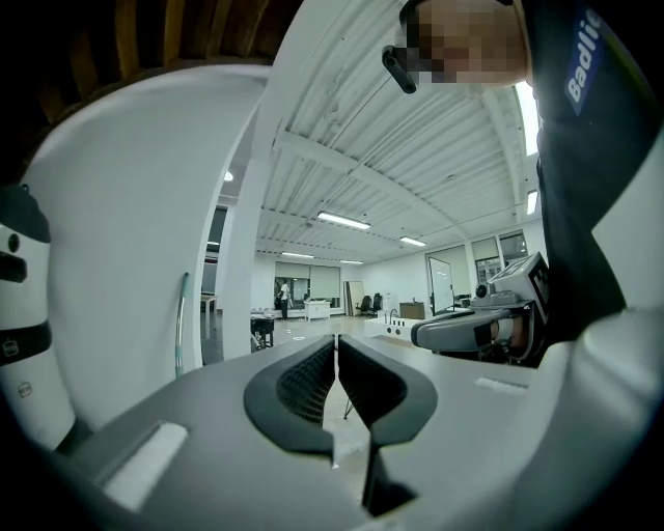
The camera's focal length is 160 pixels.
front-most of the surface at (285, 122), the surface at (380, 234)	The surface at (285, 122)
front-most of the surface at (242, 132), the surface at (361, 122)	The surface at (242, 132)
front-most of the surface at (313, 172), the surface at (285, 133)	The surface at (285, 133)
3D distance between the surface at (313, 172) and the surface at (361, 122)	3.2 feet
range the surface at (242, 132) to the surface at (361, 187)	6.8 feet
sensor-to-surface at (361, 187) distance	8.0 feet
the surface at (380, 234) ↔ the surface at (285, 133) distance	12.2 feet
